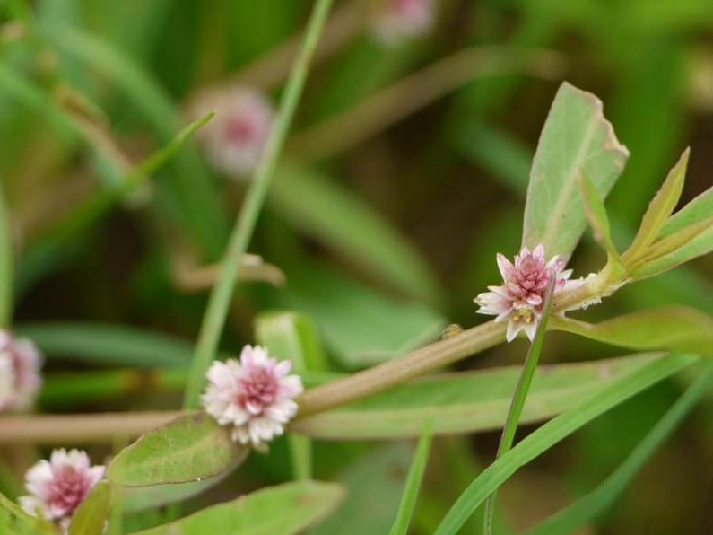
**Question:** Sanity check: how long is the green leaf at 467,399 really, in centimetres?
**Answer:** approximately 4.2 centimetres

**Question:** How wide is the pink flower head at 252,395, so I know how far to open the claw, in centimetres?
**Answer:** approximately 1.0 centimetres

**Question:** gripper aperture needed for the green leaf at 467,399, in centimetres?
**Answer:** approximately 0.7 centimetres

